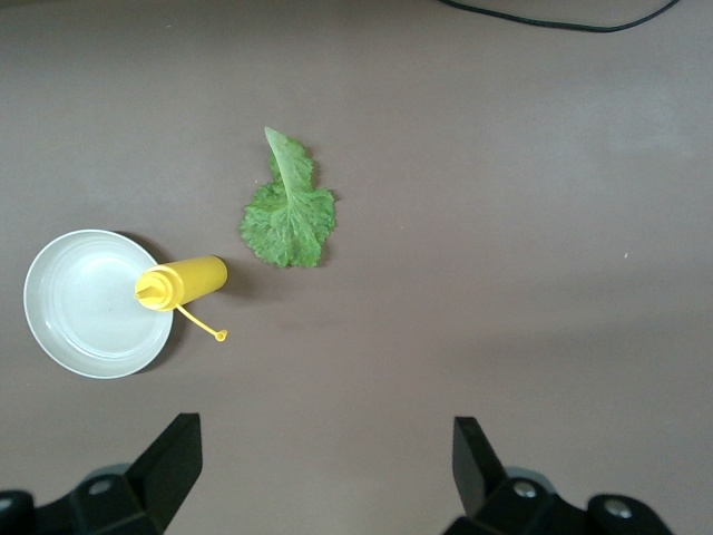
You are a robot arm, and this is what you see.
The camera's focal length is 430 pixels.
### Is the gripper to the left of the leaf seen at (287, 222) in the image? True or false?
False

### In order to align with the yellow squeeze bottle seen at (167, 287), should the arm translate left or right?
left

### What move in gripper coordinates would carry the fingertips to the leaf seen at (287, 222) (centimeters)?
7.5 left, then 7.4 up, then 38.9 forward

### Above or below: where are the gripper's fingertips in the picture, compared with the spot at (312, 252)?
Below

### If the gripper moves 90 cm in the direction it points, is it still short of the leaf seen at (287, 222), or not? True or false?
False

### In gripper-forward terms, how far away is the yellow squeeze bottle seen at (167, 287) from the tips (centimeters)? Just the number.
25.9

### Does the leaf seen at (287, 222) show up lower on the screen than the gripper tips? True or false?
False

